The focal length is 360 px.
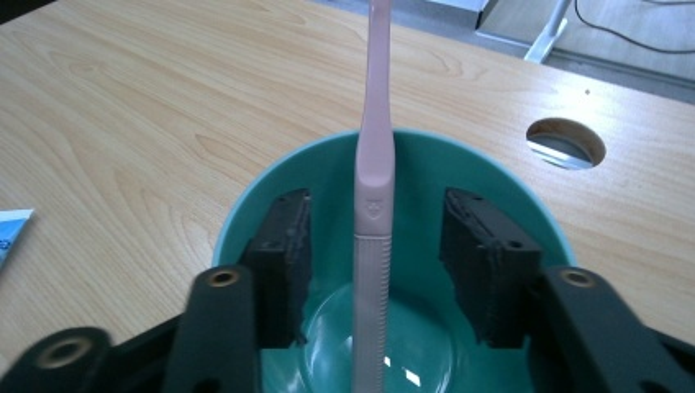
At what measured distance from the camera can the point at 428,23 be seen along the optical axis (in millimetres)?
1537

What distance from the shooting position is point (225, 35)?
1.139 ft

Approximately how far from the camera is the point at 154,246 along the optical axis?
0.21 metres

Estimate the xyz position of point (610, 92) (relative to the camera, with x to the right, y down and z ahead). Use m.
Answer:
(0.201, -0.079, 0.270)

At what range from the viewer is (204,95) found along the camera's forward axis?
29.0 centimetres

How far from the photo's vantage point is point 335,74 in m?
0.30

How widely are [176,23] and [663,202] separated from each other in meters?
0.44

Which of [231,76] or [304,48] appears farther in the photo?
[304,48]

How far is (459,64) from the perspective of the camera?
0.30 metres

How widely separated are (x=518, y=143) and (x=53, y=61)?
16.39 inches

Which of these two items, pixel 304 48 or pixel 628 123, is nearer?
pixel 628 123

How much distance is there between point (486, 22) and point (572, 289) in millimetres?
1711

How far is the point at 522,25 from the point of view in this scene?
57.94 inches

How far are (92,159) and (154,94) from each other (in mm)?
76

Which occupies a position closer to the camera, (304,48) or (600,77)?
(304,48)

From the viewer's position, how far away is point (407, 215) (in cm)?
13.7

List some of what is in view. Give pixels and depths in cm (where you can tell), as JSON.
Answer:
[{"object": "teal cup", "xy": [507, 176]}, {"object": "pink toothbrush", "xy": [374, 203], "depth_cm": 8.7}]

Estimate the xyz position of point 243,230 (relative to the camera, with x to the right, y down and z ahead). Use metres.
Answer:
(-0.025, 0.008, 0.085)
